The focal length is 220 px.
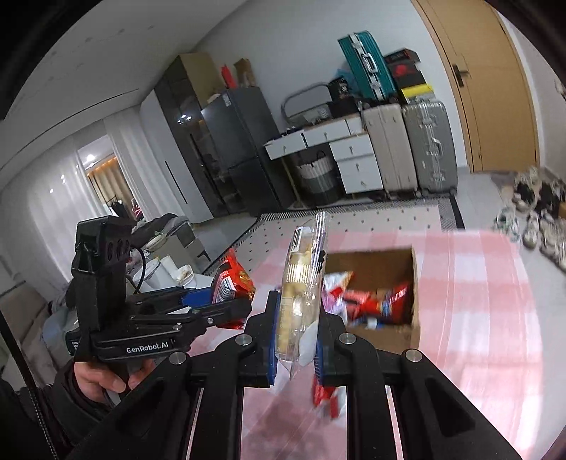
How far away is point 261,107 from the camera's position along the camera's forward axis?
2345 mm

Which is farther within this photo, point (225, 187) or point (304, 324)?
point (225, 187)

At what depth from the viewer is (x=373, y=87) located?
4.618ft

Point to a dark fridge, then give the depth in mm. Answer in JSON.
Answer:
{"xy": [241, 142], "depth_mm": 2356}

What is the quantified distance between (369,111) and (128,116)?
409.5 cm

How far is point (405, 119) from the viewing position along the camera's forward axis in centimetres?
143.0

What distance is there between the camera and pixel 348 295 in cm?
36.6

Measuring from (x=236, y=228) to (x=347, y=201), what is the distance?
155.1 centimetres

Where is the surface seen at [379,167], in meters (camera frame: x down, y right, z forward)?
(-0.727, 0.809, 1.821)

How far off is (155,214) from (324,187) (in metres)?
3.163

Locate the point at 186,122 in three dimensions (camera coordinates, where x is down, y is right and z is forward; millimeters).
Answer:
(-1875, -1616, 2639)

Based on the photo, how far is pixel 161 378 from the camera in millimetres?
54

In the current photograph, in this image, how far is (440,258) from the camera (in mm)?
431

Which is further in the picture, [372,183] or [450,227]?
[372,183]

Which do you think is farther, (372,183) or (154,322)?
(372,183)

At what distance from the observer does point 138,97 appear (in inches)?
97.20

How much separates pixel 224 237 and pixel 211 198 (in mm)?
1024

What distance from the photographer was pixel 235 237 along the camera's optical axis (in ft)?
8.695
